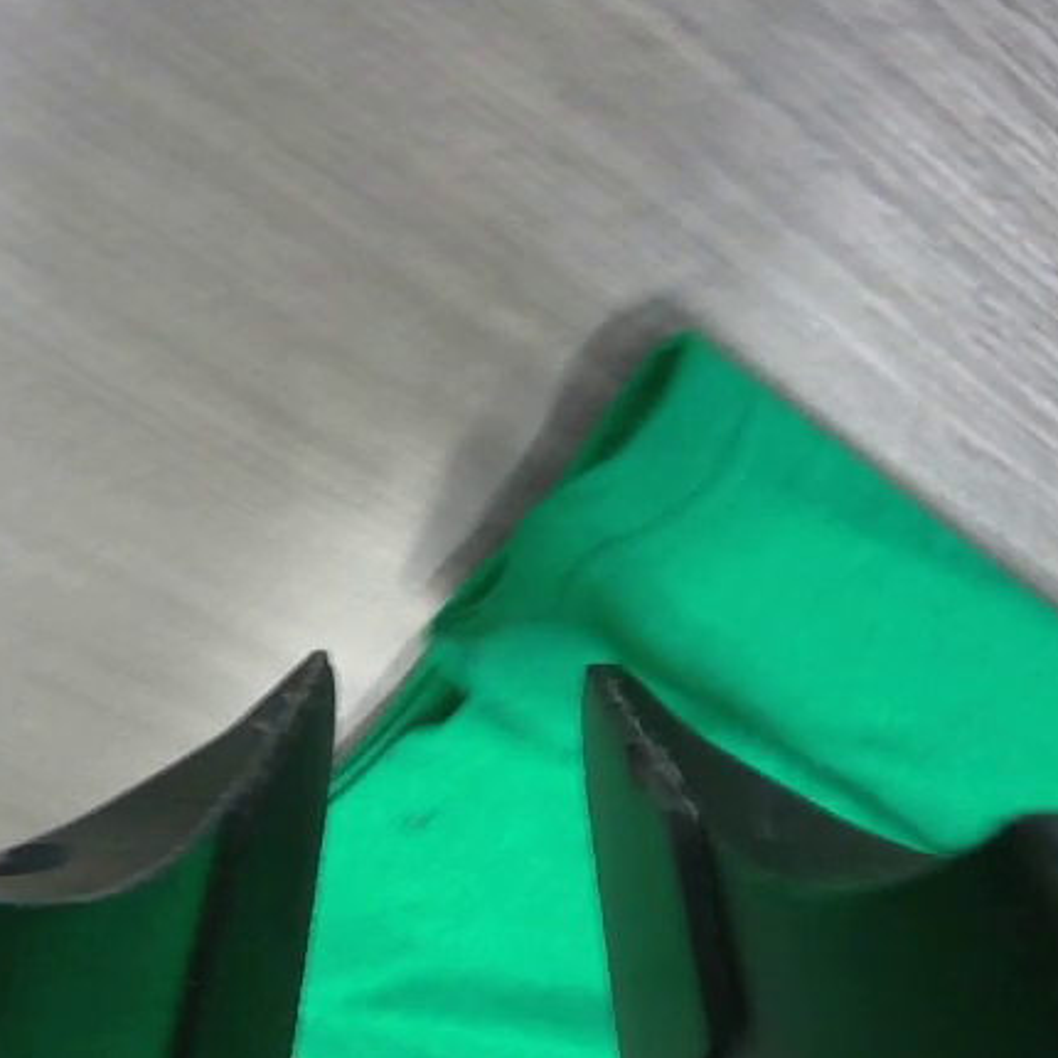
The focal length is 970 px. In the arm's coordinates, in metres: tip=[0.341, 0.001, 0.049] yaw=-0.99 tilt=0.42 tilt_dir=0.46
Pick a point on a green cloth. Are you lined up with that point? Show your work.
Green cloth: pixel (717, 552)
Going straight down, the gripper lands at: (456, 568)
Offset right in the picture ≈ 0.049 m
Offset up in the picture ≈ 0.004 m
Picture right, in the arm's axes = (cos(yaw), sin(yaw)) = (cos(-0.99), sin(-0.99)) = (0.549, -0.836)
Picture up, in the arm's axes = (-sin(yaw), cos(yaw)) = (0.836, 0.549)
Move = offset right × picture right + offset up × picture up = 0.049 × (0.549, -0.836) + 0.004 × (0.836, 0.549) = (0.030, -0.039) m
New position = tip + move = (0.341, 0.001) + (0.030, -0.039) = (0.371, -0.038) m
Length of the move = √(0.030² + (-0.039)²) = 0.049 m
Lined up (within 0.02 m)? 0.049 ≥ 0.02, so no
